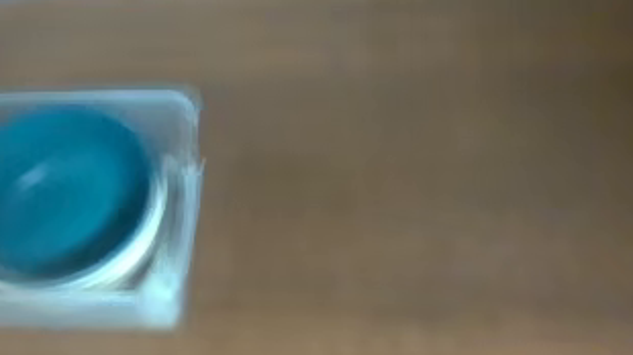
Need the camera-distance difference: the spot at column 625, row 72 minus the spot at column 560, row 276.
A: 43.3 centimetres B: 12.8 centimetres C: 23.6 centimetres

B

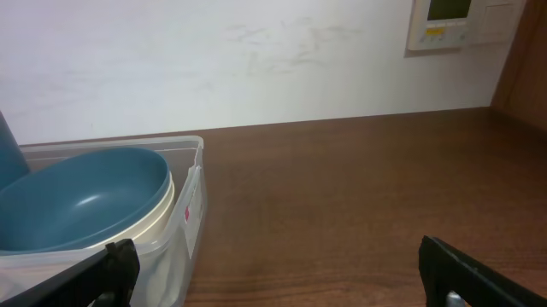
Need the camera-distance difference: the spot at column 114, row 28 minus the spot at column 517, row 292.
A: 81.5 centimetres B: 25.8 centimetres C: 144.9 centimetres D: 45.8 centimetres

D

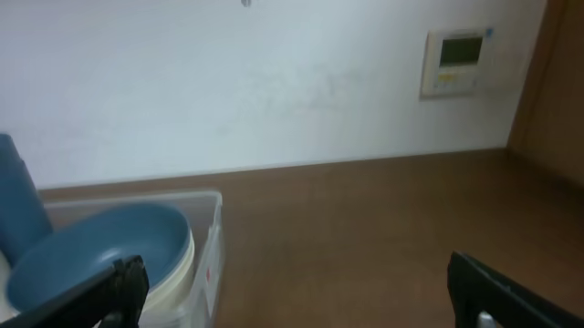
Need the camera-distance difference: the spot at column 497, row 127 minus the spot at column 59, row 272.
A: 34.2 centimetres B: 23.4 centimetres

A

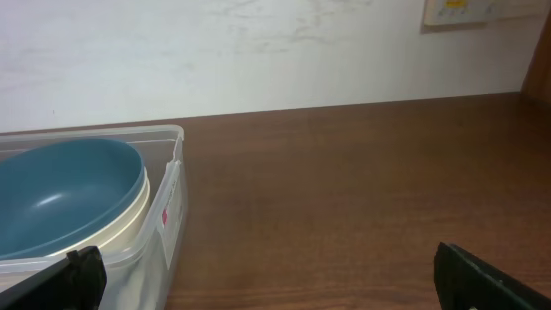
Need the camera-distance difference: the spot at column 460, row 97 minus the spot at column 426, row 224.
A: 66.7 centimetres B: 30.6 centimetres C: 145.6 centimetres D: 14.0 centimetres

B

